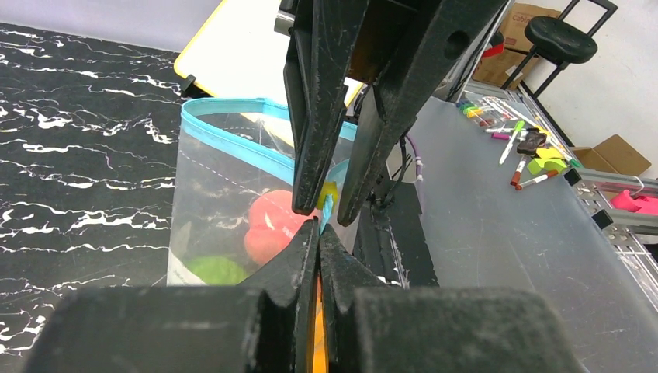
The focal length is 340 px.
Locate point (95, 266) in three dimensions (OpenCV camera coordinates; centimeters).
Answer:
(-25.2, 8.4, 36.6)

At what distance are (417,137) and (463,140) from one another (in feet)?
0.370

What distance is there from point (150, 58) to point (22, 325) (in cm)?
48.3

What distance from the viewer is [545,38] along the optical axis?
1583mm

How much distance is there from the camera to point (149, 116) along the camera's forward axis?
528 mm

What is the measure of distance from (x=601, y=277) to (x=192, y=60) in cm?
77.6

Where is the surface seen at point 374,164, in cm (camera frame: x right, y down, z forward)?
(2.0, -1.0, 13.0)

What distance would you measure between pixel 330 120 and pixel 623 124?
2704 millimetres

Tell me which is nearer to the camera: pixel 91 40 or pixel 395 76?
pixel 395 76

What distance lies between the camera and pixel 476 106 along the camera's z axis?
78.5cm

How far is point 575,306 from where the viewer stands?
19.49 inches

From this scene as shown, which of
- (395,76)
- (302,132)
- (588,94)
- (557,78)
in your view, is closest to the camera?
(395,76)

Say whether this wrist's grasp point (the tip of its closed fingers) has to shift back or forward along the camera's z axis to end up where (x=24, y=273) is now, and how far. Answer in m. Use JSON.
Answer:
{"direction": "forward", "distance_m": 0.195}

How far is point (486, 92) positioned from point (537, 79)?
2058mm

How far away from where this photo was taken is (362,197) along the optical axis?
0.448 feet

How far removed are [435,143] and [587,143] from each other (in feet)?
7.273

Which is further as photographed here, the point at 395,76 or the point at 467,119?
the point at 467,119

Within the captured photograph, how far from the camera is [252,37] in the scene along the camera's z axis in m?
0.568

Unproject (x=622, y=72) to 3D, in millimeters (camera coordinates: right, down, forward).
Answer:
(1864, -727, 2060)

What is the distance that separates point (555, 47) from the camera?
156.9 cm

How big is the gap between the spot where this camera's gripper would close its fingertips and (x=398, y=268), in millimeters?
341

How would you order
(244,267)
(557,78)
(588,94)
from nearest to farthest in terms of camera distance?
1. (244,267)
2. (588,94)
3. (557,78)

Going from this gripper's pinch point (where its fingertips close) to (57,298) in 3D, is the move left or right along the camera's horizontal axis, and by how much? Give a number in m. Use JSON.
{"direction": "left", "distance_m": 0.269}

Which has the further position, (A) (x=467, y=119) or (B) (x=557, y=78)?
(B) (x=557, y=78)

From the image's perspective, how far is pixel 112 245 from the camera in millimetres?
385

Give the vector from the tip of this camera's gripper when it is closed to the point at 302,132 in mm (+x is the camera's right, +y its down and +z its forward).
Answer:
(-7, -44, -1)

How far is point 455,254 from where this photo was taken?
1.650 ft
